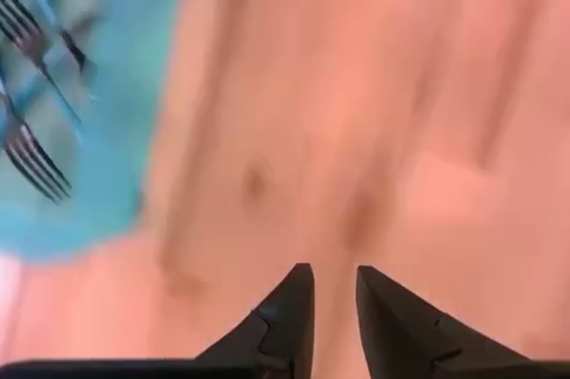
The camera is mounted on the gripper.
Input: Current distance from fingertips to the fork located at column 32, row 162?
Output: 0.244 m.
